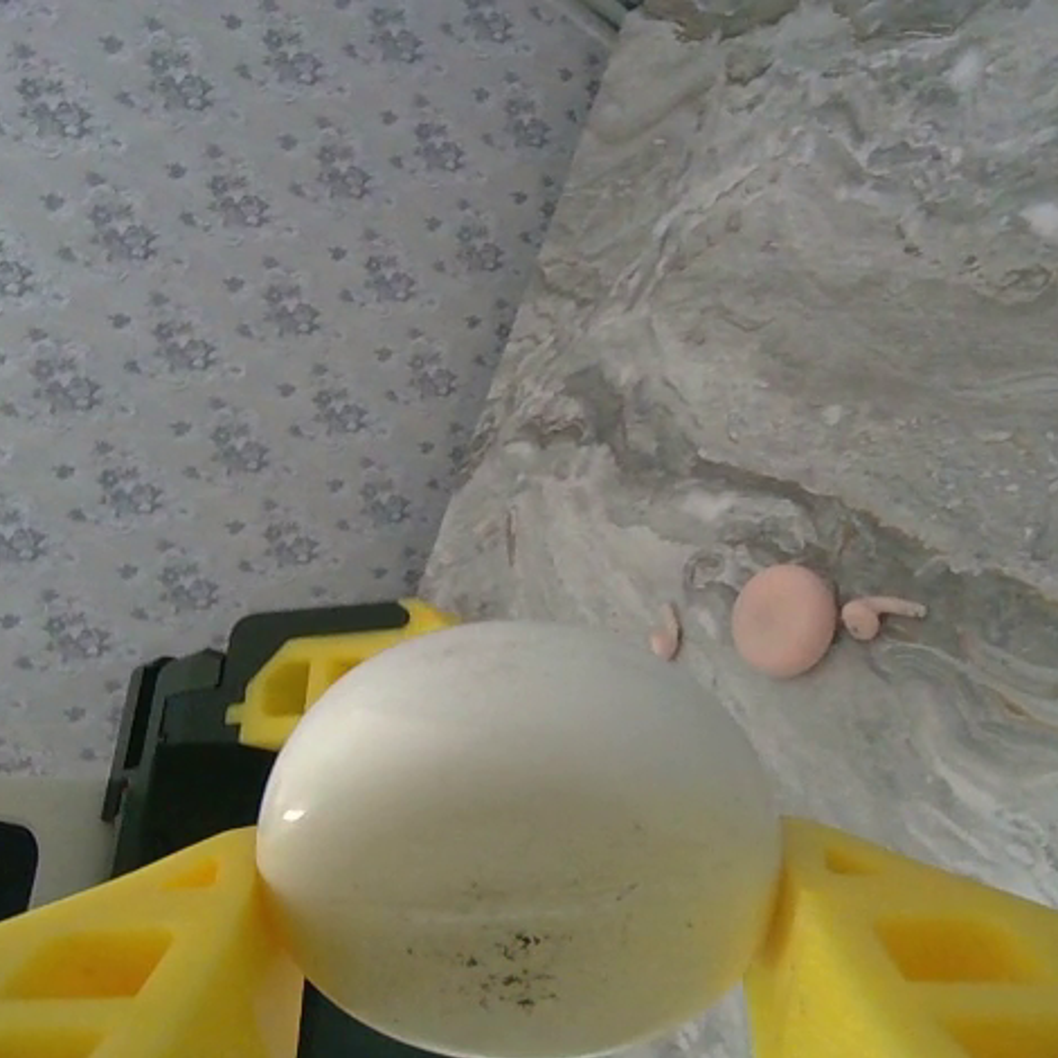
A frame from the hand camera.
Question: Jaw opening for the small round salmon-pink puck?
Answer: 4.7 centimeters

